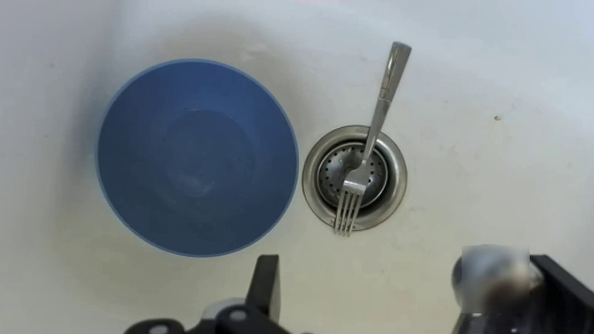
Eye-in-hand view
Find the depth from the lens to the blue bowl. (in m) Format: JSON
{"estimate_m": 0.445}
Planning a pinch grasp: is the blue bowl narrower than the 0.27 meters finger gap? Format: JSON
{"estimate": true}
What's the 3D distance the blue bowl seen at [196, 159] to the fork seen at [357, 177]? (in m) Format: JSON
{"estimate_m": 0.171}
